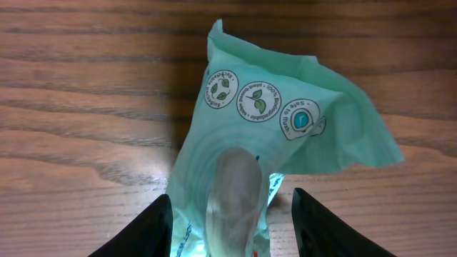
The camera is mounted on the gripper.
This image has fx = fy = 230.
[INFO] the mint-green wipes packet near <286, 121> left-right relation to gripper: right
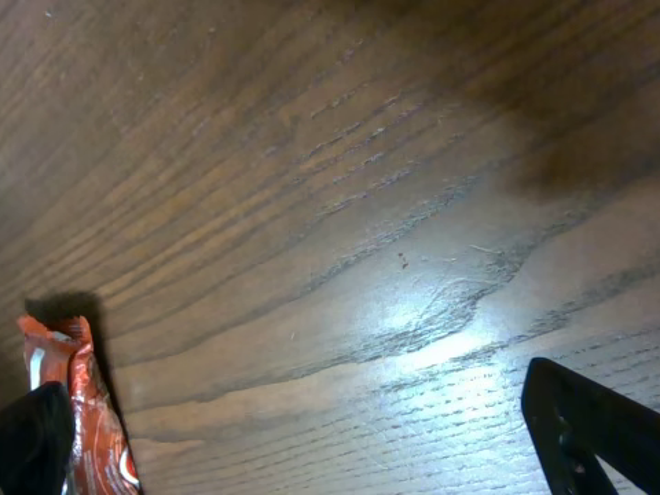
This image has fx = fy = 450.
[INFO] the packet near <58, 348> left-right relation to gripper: left
